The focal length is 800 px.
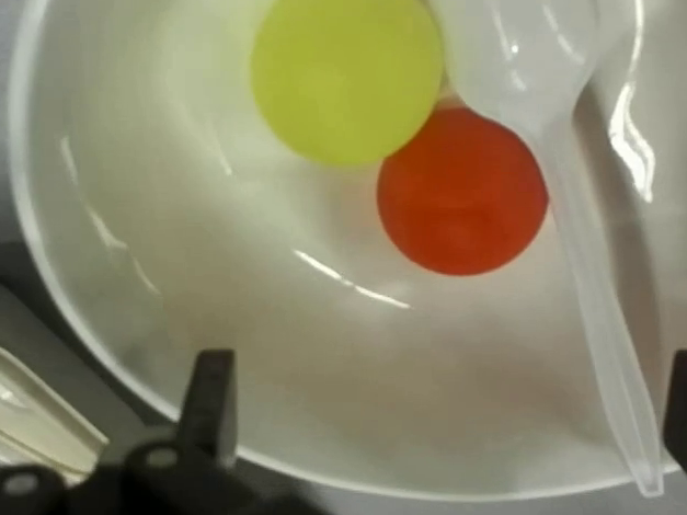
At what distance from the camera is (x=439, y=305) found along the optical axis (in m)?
0.24

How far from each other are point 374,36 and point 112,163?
63 millimetres

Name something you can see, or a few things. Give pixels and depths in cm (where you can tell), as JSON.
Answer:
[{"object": "yellow-green ball", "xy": [345, 66], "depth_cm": 17.6}, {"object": "clear plastic spoon", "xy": [592, 283]}, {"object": "red ball", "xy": [461, 190], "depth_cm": 18.0}]

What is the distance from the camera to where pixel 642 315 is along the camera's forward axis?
220 millimetres

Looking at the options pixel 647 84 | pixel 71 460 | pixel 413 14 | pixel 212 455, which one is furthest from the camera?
pixel 71 460

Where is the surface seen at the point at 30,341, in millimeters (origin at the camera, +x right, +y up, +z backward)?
(-95, -25, -238)

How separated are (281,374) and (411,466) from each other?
0.155 feet

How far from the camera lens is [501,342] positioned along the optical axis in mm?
240

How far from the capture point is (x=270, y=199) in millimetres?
211

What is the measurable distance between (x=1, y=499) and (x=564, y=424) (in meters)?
0.17

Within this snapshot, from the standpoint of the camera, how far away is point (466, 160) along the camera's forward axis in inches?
7.12

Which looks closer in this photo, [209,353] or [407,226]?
[209,353]

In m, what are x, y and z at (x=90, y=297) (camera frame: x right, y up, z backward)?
(-0.054, -0.009, -0.168)

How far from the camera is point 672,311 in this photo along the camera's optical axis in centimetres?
21.5

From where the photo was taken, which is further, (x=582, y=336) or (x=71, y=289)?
(x=582, y=336)

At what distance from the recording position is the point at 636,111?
20.8 centimetres

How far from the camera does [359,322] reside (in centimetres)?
23.5

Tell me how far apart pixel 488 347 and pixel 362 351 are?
1.49 inches
